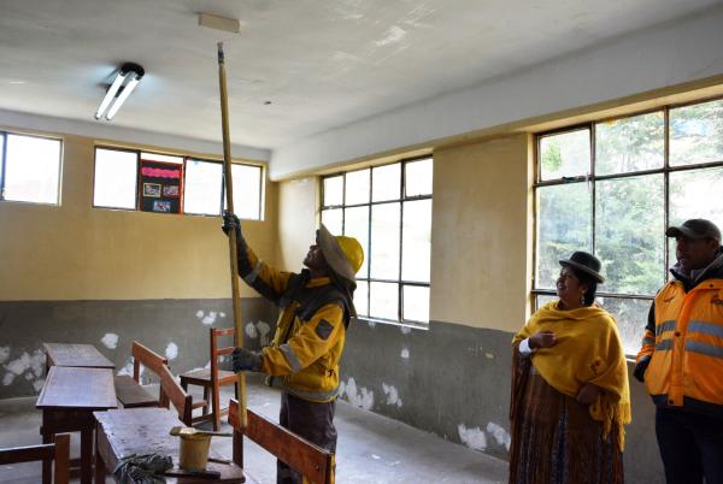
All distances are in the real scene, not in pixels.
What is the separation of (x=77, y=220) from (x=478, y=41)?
470 cm

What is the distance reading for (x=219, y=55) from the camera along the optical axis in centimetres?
246

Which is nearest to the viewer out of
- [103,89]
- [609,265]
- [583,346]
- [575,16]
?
[583,346]

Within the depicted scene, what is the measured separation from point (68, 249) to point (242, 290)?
204cm

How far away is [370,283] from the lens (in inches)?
233

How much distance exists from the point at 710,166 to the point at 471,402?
7.90ft

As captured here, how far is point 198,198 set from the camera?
6.85 m

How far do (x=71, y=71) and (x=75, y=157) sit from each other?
6.38 feet

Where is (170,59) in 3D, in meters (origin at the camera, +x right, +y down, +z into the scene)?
(-1.35, -1.30, 3.98)

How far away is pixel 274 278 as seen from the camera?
278 centimetres

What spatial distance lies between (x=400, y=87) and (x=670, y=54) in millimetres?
1961

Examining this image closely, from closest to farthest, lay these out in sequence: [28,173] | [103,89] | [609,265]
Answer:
[609,265] < [103,89] < [28,173]

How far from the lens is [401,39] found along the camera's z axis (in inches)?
138

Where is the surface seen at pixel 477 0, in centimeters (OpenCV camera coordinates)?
(61, -127, 296)

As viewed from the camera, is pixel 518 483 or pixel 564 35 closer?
pixel 518 483

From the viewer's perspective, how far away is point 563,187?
399cm

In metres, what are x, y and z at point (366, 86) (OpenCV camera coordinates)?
(0.04, -1.25, 4.50)

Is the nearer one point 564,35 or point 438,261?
point 564,35

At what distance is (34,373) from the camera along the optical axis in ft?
19.0

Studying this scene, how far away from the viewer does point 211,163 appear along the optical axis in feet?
22.9

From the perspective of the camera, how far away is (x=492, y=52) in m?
3.68

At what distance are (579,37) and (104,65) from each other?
3.32 meters

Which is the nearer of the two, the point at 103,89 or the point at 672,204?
the point at 672,204
